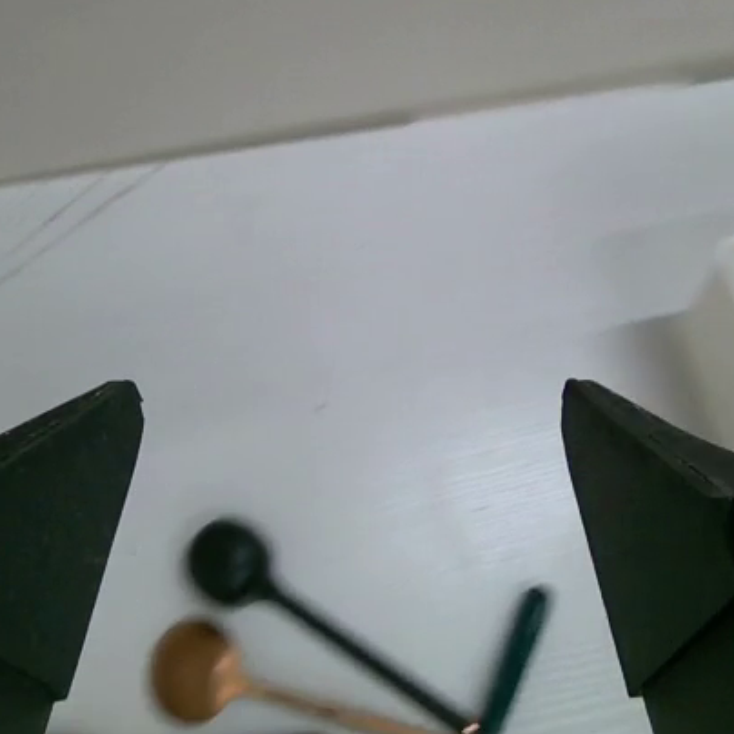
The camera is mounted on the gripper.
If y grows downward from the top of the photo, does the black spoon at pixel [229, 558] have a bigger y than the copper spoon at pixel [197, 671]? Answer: No
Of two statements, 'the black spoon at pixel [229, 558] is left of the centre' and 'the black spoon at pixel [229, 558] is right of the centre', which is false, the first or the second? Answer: The second
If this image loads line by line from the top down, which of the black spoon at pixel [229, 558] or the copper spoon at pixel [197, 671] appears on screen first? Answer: The black spoon
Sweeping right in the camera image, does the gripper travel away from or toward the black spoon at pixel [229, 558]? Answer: Away from
